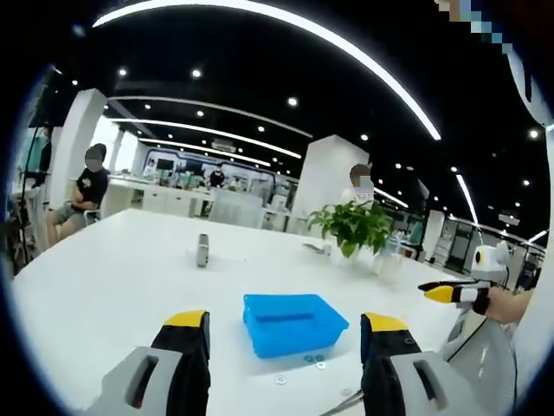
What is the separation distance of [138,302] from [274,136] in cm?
485.2

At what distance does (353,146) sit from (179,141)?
507.0cm

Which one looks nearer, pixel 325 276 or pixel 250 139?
pixel 325 276

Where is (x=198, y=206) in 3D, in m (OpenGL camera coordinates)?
(-1.683, 0.355, -3.201)

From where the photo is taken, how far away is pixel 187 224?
34.25 inches

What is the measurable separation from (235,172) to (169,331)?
5.44 metres

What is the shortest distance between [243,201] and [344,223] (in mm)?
1229

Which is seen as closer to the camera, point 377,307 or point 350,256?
point 377,307

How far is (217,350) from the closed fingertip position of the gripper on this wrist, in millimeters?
197

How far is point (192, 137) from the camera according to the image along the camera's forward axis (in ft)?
15.13

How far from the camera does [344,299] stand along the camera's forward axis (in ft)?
1.61

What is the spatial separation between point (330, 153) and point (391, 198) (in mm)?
2837

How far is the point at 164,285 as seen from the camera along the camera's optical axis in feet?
1.07

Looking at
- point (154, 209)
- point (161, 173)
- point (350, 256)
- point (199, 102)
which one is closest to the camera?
point (350, 256)

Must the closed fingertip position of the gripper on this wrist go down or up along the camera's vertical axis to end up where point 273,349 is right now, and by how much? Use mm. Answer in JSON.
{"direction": "down", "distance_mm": 125}

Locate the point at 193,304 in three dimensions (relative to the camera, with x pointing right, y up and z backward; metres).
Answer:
(-0.186, -0.158, -0.306)

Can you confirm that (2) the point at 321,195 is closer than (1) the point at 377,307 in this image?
No

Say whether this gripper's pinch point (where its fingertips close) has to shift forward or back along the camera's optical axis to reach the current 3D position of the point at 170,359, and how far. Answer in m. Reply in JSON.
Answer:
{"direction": "back", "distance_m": 0.067}

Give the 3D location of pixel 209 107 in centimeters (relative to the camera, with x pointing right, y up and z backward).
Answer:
(-166.0, 255.9, -309.2)

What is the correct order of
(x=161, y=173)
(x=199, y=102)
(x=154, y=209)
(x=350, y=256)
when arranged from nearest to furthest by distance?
1. (x=350, y=256)
2. (x=154, y=209)
3. (x=199, y=102)
4. (x=161, y=173)

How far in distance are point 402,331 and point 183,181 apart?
18.471 ft

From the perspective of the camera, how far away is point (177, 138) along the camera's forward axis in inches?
179.51

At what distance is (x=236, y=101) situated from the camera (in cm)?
287.3

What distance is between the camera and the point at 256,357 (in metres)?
0.23

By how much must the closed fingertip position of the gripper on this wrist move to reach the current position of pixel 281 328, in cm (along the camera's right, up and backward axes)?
(-1.3, -13.9, -19.6)

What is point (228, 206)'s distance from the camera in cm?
169.2

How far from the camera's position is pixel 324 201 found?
3067mm
